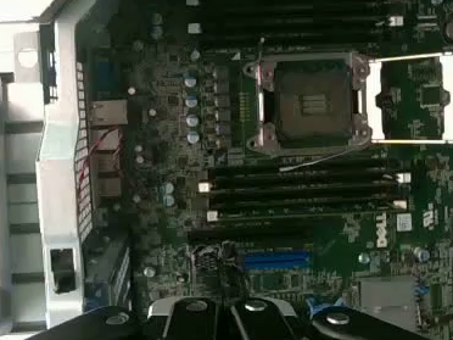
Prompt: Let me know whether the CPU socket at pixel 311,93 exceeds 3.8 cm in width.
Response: yes

